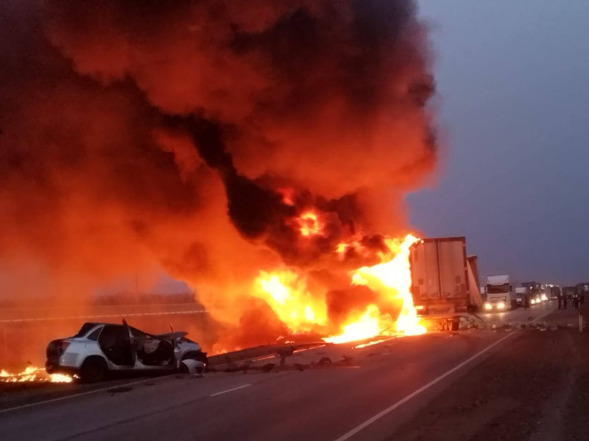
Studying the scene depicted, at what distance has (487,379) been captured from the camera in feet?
41.0

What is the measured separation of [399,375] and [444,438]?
19.2ft

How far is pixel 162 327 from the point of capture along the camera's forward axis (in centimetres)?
3803

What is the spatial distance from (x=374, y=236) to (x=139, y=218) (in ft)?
33.7

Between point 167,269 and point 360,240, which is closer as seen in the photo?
point 360,240

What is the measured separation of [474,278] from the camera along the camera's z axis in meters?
27.7

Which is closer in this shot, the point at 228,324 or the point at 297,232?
the point at 297,232

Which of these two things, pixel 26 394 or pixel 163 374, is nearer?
pixel 26 394

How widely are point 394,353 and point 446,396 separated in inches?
302

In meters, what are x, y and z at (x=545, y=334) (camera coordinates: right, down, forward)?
(8.84, 4.01, 23.53)

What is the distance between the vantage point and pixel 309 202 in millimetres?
25766

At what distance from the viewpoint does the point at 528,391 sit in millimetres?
11094

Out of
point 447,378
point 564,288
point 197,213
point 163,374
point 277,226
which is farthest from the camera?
point 564,288

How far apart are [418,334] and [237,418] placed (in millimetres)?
16745

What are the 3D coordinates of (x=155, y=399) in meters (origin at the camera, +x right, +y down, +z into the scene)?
(-2.43, 3.12, 11.66)

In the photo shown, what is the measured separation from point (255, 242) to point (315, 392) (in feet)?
47.7

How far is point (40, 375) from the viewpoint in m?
17.9

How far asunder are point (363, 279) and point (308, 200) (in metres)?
4.50

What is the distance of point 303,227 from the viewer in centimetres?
2516

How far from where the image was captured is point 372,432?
8055 mm

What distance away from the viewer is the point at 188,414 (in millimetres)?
9906

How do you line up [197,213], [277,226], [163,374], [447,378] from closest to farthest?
[447,378]
[163,374]
[277,226]
[197,213]

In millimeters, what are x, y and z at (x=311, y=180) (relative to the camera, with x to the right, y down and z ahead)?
(679, -1565, 26312)
